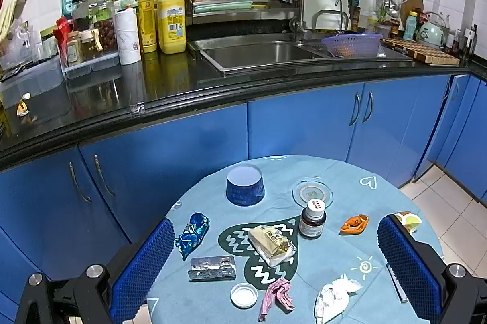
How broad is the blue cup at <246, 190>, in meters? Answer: 0.071m
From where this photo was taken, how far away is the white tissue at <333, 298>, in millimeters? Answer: 311mm
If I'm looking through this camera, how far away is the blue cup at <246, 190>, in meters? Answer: 0.459m
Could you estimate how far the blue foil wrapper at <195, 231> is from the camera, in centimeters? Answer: 39.5cm
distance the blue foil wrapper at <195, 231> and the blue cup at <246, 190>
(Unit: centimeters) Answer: 12.4cm
